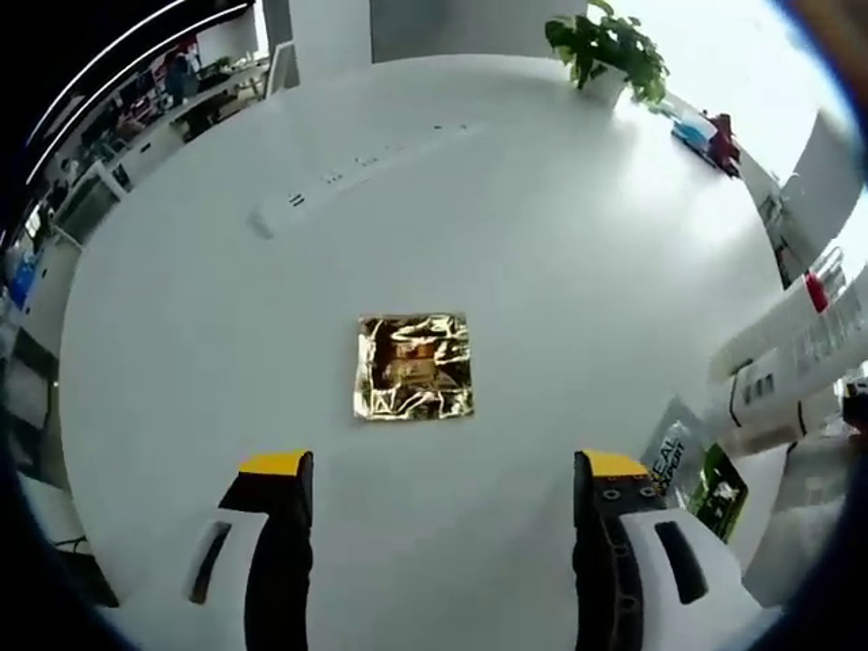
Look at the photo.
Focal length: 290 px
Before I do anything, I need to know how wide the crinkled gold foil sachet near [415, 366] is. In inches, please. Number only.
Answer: 2.5
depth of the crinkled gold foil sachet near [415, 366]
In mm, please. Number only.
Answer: 156
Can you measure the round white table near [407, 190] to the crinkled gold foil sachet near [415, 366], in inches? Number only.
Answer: 6.2
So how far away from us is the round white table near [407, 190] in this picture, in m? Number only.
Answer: 0.229
